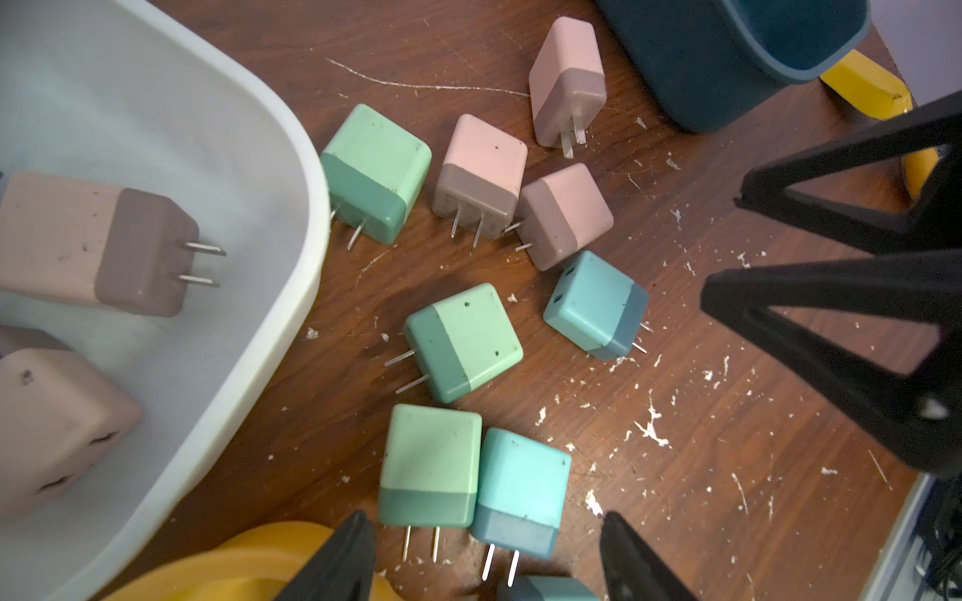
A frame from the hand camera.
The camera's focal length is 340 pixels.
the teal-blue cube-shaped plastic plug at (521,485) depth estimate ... 15.2 centimetres.
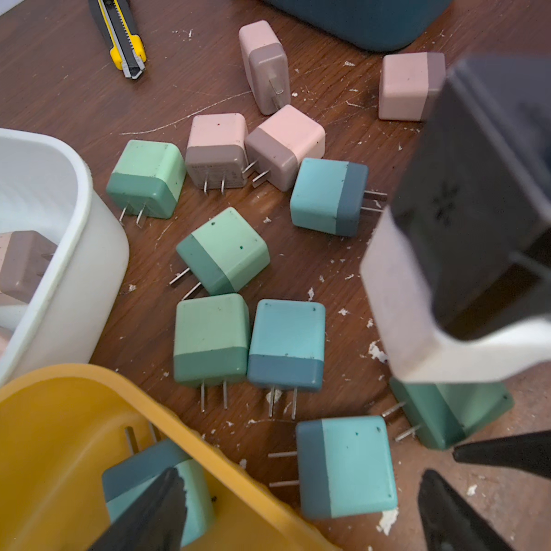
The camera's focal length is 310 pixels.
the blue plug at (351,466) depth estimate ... 14.5 centimetres.
